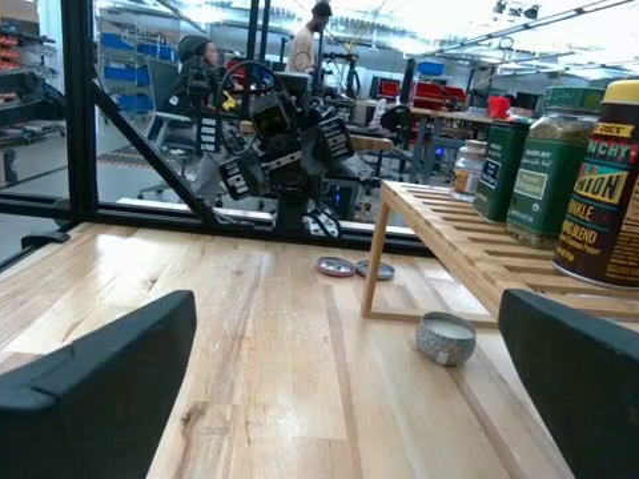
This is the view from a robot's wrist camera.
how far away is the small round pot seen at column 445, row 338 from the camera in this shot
Roughly 445 mm

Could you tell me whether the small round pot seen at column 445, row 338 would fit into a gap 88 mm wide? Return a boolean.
True

